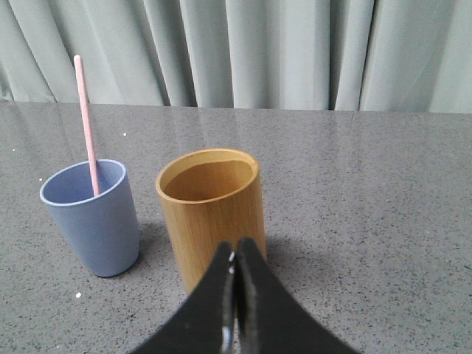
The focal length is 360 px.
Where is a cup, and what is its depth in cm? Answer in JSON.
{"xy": [97, 225], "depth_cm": 33.0}
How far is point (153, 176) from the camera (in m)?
0.54
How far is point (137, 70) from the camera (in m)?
0.76
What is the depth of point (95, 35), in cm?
75.2
